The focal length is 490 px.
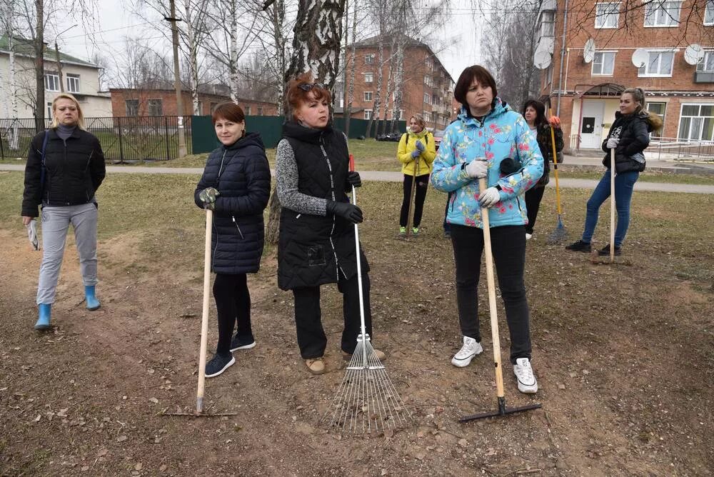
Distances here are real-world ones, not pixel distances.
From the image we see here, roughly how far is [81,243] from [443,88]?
6997 cm

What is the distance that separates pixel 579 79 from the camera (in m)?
29.5

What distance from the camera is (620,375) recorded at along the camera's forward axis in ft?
10.6

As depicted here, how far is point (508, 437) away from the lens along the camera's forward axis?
104 inches

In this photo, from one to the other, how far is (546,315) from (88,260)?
13.5ft

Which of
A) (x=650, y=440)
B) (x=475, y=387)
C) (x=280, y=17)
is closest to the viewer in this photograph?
(x=650, y=440)

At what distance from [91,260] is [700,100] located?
111ft

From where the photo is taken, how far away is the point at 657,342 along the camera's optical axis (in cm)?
368

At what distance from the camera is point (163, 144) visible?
754 inches

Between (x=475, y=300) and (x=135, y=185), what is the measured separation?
1080cm

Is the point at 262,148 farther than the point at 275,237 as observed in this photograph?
No

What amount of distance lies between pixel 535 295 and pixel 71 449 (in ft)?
12.6

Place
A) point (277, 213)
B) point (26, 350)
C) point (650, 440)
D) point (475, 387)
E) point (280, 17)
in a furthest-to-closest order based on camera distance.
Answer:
1. point (280, 17)
2. point (277, 213)
3. point (26, 350)
4. point (475, 387)
5. point (650, 440)

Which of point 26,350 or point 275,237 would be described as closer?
point 26,350

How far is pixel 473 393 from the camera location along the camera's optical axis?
305cm

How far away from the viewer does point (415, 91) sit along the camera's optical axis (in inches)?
2228

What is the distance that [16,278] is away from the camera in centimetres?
567

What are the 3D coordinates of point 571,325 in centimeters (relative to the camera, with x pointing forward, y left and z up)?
(399, -174, -71)

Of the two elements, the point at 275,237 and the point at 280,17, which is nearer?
the point at 275,237

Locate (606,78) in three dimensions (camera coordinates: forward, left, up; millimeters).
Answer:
(29344, -14888, 9521)

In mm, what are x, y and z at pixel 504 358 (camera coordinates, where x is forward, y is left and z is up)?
(3471, -1040, -849)

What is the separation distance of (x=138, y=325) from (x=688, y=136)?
33.7 metres

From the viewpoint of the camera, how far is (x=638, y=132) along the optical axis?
17.6ft
